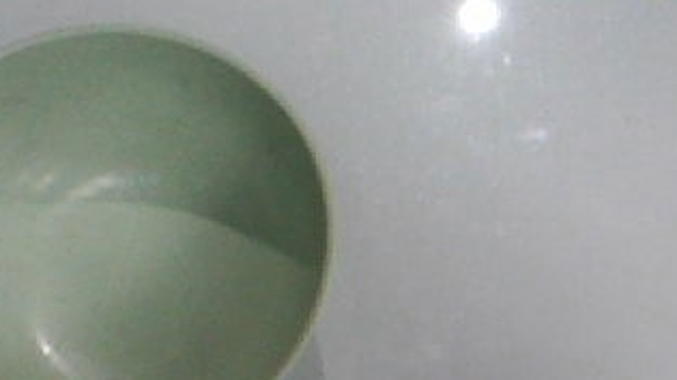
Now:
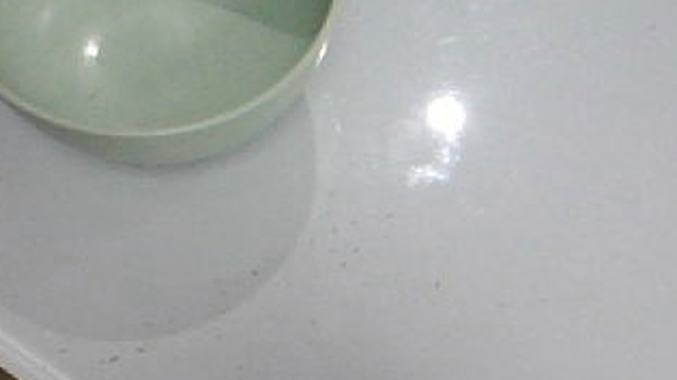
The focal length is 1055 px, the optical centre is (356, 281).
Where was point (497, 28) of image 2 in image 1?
[530, 198]
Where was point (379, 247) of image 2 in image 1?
out of view
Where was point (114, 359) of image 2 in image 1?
out of view
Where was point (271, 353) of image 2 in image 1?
out of view
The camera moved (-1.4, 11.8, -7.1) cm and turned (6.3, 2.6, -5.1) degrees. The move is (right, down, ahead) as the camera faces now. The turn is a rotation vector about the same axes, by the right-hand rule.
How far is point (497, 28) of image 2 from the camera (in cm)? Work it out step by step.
Same point in image 1: (530, 198)
Lens distortion: small
Corrected for the turn = (530, 198) rotated by (-6.3, -2.6, 5.1) degrees = (482, 328)
Parallax in y = 328 − 28 = 300 px
Pixels from centre = 328 − 281 = 47 px
Depth = (focal length × move down − pixels from centre × move ahead) / parallax = (1055 × 11.8 − 47 × (-7.1)) / 300 = (12449 − (-333.7)) / 300 = 12782.7 / 300 = 42.6 cm
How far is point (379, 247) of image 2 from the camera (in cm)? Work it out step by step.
Same point in image 1: out of view, so can't triangulate
Depth by eye ≈ 38.5 cm
